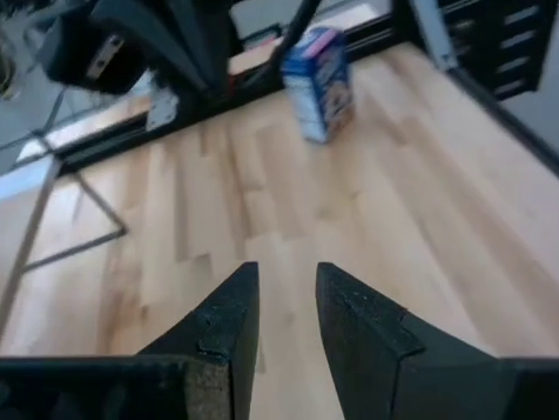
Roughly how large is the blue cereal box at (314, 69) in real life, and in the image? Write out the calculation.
Actual size: about 13.5 cm
Edges: (309, 29), (325, 141)
Apparent size = sqrt((325 - 309)^2 + (141 - 29)^2) = 113 px
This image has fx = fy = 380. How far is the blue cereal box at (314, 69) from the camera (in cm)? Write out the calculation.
Depth = focal length * actual size / apparent size = 380 * 13.5 / 113 = 45.4 cm
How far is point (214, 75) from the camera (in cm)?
18.9
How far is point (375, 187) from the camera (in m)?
0.431
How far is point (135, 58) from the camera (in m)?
0.260
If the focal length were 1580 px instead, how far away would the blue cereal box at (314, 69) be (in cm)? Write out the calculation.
Depth = focal length * actual size / apparent size = 1580 * 13.5 / 113 = 188.8 cm
